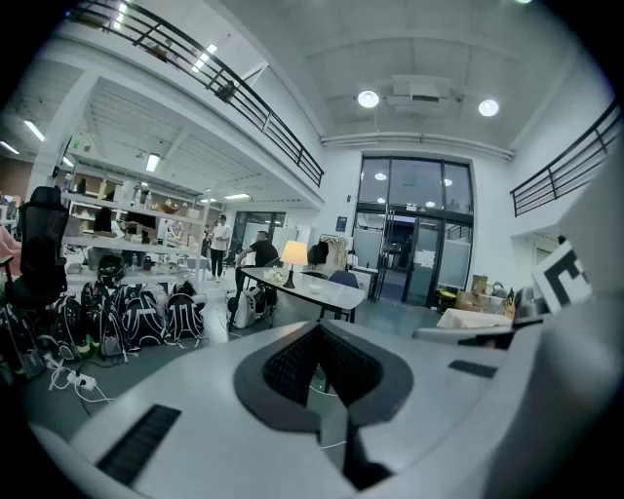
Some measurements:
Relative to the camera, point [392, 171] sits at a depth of 3971 millimeters.
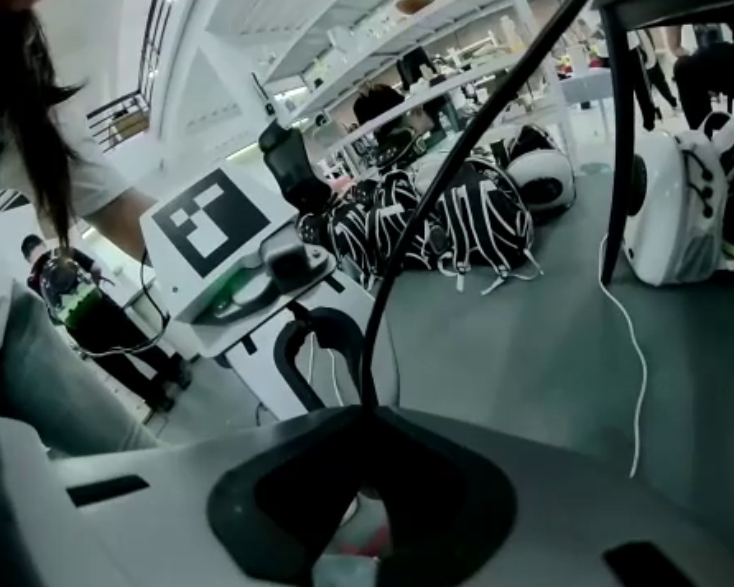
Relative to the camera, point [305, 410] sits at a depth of 131 millimeters.
